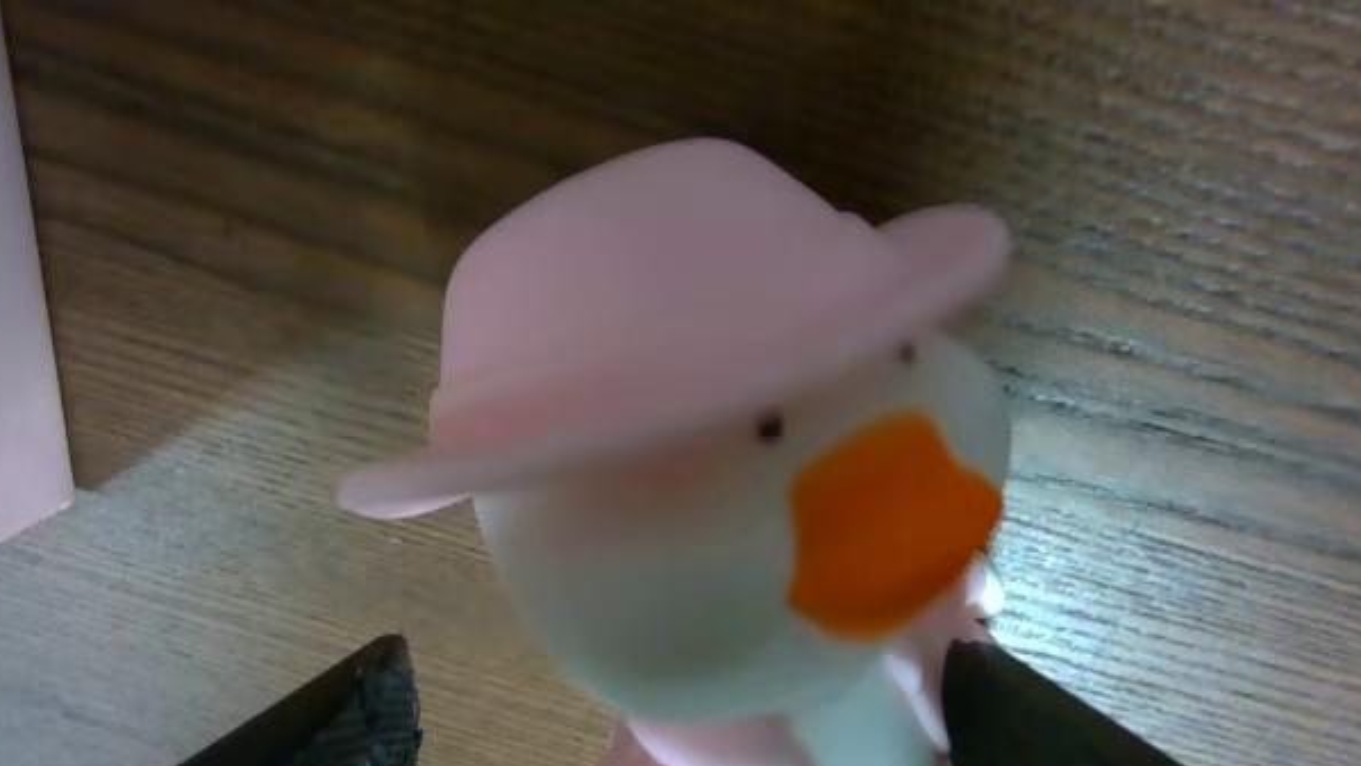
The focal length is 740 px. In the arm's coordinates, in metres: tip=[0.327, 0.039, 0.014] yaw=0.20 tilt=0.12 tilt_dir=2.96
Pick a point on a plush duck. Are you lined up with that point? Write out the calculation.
Plush duck: at (721, 433)
Where the gripper would land: (704, 566)
Offset right in the picture ~ 0.005 m
Offset up in the picture ~ 0.038 m
Picture right, in the arm's axes = (cos(yaw), sin(yaw)) = (cos(0.20), sin(0.20)) = (0.980, 0.199)
Picture up, in the arm's axes = (-sin(yaw), cos(yaw)) = (-0.199, 0.980)
Move = offset right * picture right + offset up * picture up = 0.005 * (0.980, 0.199) + 0.038 * (-0.199, 0.980) = (-0.003, 0.038) m
New position = tip + move = (0.327, 0.039) + (-0.003, 0.038) = (0.324, 0.077) m
Length of the move = sqrt((-0.003)**2 + 0.038**2) = 0.038 m
Lined up (within 0.02 m)? 0.038 >= 0.02, so no
